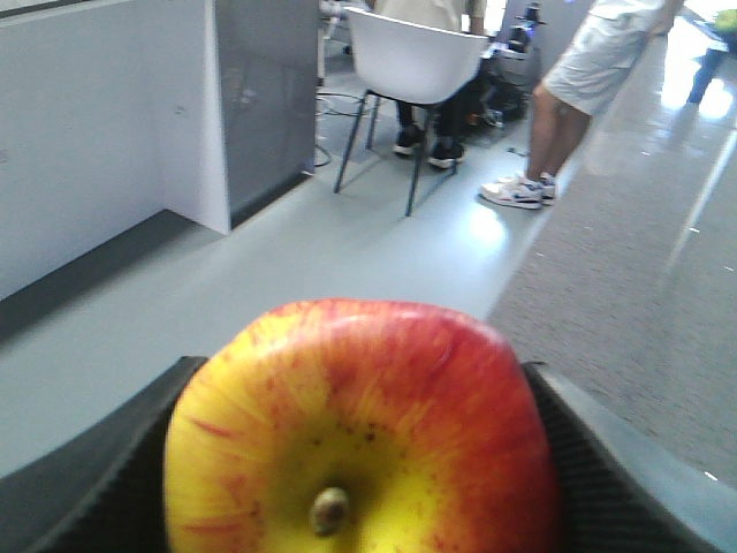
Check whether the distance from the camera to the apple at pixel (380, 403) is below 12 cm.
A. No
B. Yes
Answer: B.
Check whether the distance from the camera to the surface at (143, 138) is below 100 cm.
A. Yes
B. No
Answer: B.
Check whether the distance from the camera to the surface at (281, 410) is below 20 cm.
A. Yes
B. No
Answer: A.
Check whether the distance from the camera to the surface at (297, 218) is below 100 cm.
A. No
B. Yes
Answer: A.
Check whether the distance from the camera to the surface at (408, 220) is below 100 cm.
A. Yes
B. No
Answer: B.
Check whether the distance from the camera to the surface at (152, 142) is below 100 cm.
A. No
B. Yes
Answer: A.
